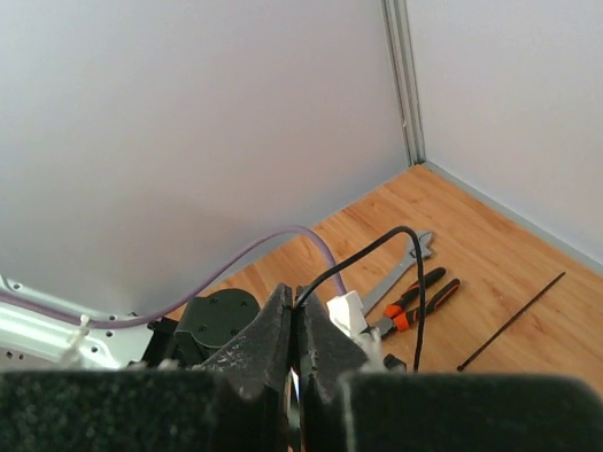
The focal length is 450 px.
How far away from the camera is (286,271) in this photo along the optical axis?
0.90 m

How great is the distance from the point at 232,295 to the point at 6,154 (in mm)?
529

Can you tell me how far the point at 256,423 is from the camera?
4.7 cm

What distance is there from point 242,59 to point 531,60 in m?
0.45

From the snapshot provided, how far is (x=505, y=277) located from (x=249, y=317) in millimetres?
540

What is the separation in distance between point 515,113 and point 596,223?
212mm

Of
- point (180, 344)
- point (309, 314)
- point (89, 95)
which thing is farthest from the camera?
point (89, 95)

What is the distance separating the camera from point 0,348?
1.486 feet

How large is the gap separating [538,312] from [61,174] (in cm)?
79.0

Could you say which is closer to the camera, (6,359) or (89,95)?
(6,359)

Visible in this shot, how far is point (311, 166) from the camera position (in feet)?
3.11

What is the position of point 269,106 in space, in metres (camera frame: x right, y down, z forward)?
(-0.060, -0.224, 0.838)

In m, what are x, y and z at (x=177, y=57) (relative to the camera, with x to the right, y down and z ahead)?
(-0.201, -0.272, 0.725)

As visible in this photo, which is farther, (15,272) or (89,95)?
(15,272)

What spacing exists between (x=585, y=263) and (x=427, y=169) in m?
0.38

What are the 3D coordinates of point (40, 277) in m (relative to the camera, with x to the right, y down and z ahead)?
(-0.475, 0.093, 0.802)

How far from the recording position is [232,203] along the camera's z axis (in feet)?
2.98

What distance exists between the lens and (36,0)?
60.6 centimetres

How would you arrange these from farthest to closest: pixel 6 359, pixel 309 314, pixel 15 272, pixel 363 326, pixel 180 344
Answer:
pixel 15 272 → pixel 6 359 → pixel 180 344 → pixel 363 326 → pixel 309 314

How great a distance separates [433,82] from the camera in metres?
0.87

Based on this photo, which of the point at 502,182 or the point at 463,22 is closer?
the point at 463,22

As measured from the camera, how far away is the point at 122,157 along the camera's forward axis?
2.504 feet

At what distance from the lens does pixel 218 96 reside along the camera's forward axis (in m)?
0.79
